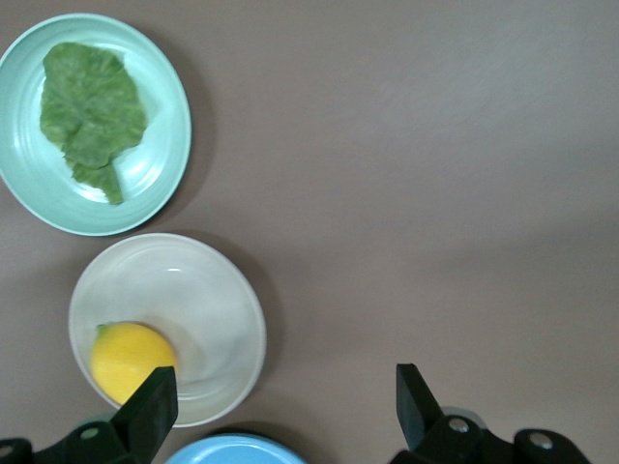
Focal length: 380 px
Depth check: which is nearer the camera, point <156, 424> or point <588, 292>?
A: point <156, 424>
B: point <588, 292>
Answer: A
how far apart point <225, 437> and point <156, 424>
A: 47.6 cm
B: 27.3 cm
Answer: B
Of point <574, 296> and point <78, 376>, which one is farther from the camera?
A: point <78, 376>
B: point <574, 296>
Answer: A
